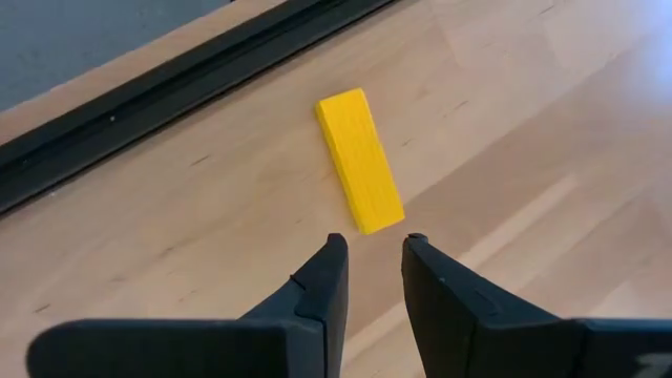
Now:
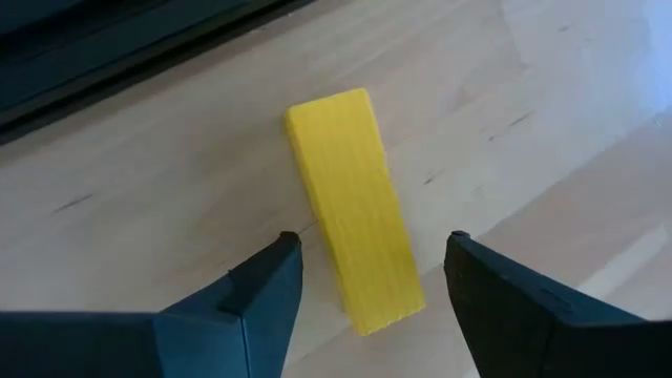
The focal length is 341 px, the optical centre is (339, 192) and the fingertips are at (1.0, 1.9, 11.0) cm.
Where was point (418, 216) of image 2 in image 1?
[399, 167]
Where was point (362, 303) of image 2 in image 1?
[367, 212]
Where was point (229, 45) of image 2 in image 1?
[280, 69]
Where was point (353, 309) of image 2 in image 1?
[361, 215]
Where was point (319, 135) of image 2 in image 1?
[336, 117]
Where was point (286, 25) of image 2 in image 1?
[313, 54]
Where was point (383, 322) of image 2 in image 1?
[380, 225]
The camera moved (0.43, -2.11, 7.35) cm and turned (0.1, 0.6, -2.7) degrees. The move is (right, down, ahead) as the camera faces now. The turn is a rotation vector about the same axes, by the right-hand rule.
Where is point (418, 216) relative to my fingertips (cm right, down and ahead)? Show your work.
Match in image 1: (399, 167)
Lens distortion: small
Corrected for the turn = (399, 167) rotated by (-0.1, -0.6, 2.7) degrees = (396, 170)
Shift in y = 170 - 216 = -46 px
Pixels from centre = 170 - 192 = -22 px
Depth = (focal length · move down - pixels from centre · move ahead) / shift = (341 · (-2.11) - (-22) · 7.35) / (-46) = (-719.51 - (-161.7)) / (-46) = -557.81 / (-46) = 12.1 cm
Right of the camera = (x - centre x) · depth / focal length = (418 - 339) · 12.1 / 341 = 2.8 cm
Down from the camera = (y - centre y) · depth / focal length = (216 - 192) · 12.1 / 341 = 0.9 cm
From the fingertips = (right, down, depth) - fingertips = (2.8, 0.9, 12.1) - (1.0, 1.9, 11.0) = (1.8, -1.0, 1.1) cm
Between the fingers? maybe
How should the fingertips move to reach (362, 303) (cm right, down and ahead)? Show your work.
Match in image 1: (367, 212)
Lens distortion: small
Corrected for the turn = (367, 212) rotated by (-0.1, -0.6, 2.7) degrees = (362, 214)
Shift in y = 214 - 303 = -89 px
Pixels from centre = 214 - 192 = 22 px
Depth = (focal length · move down - pixels from centre · move ahead) / shift = (341 · (-2.11) - 22 · 7.35) / (-89) = (-719.51 - 161.7) / (-89) = -881.21 / (-89) = 9.9 cm
Right of the camera = (x - centre x) · depth / focal length = (362 - 339) · 9.9 / 341 = 0.7 cm
Down from the camera = (y - centre y) · depth / focal length = (303 - 192) · 9.9 / 341 = 3.2 cm
From the fingertips = (right, down, depth) - fingertips = (0.7, 3.2, 9.9) - (1.0, 1.9, 11.0) = (-0.3, 1.3, -1.1) cm
Between the fingers? yes
